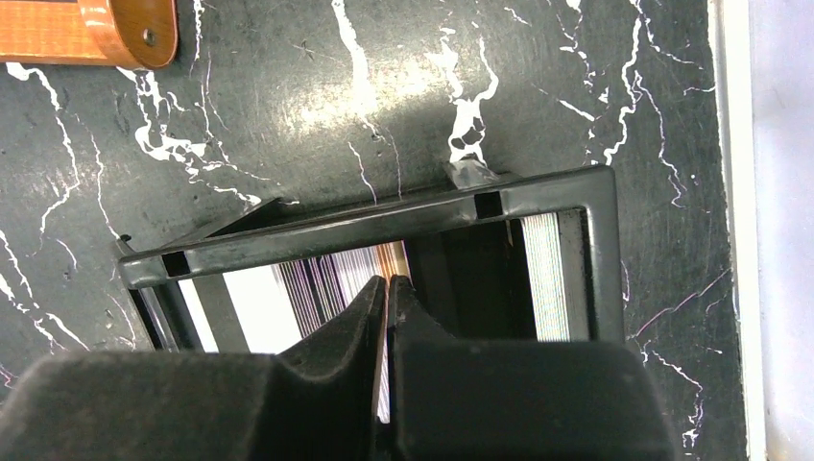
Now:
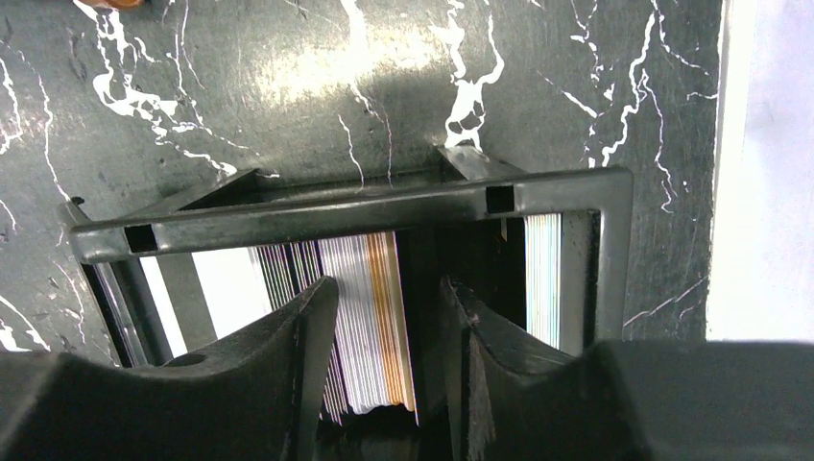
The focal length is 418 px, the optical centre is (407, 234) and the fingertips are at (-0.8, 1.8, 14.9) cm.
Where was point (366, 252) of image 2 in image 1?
[377, 263]
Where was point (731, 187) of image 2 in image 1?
[746, 179]
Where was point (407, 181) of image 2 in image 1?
[416, 198]
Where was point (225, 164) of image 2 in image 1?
[250, 196]
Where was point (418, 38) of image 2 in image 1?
[416, 66]
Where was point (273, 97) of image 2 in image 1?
[288, 132]
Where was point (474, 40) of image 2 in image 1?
[468, 62]
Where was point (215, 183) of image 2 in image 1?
[242, 213]
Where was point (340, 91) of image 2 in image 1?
[348, 120]
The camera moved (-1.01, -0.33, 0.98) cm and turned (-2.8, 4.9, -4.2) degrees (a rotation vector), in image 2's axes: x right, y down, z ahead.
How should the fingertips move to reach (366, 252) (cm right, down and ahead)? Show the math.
Match in image 1: (377, 263)
Lens distortion: small
Without the rotation = (377, 263) rotated by (2.8, -4.9, 4.2) degrees = (340, 239)
Parallax in x = 340 − 366 = -26 px
Pixels from centre = 340 − 407 = -67 px
Depth = (focal length × move right − pixels from centre × move ahead) / parallax = (418 × (-1.01) − (-67) × 0.98) / (-26) = (-422.18 − (-65.66)) / (-26) = -356.52 / (-26) = 13.7 cm
Right of the camera = (x − centre x) × depth / focal length = (366 − 407) × 13.7 / 418 = -1.3 cm
Down from the camera = (y − centre y) × depth / focal length = (252 − 234) × 13.7 / 418 = 0.6 cm
From the fingertips = (right, down, depth) − fingertips = (-1.3, 0.6, 13.7) − (-0.8, 1.8, 14.9) = (-0.5, -1.2, -1.2) cm
Is that point where the fingertips would close? maybe
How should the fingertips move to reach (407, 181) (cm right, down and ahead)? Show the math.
Match in image 1: (416, 198)
Lens distortion: small
Without the rotation = (416, 198) rotated by (2.8, -4.9, 4.2) degrees = (384, 177)
Parallax in x = 384 − 407 = -23 px
Pixels from centre = 384 − 407 = -23 px
Depth = (focal length × move right − pixels from centre × move ahead) / parallax = (418 × (-1.01) − (-23) × 0.98) / (-23) = (-422.18 − (-22.54)) / (-23) = -399.64 / (-23) = 17.4 cm
Right of the camera = (x − centre x) × depth / focal length = (407 − 407) × 17.4 / 418 = 0.0 cm
Down from the camera = (y − centre y) × depth / focal length = (181 − 234) × 17.4 / 418 = -2.2 cm
From the fingertips = (right, down, depth) − fingertips = (0.0, -2.2, 17.4) − (-0.8, 1.8, 14.9) = (0.8, -4.0, 2.5) cm
Is that point where the fingertips would close? no
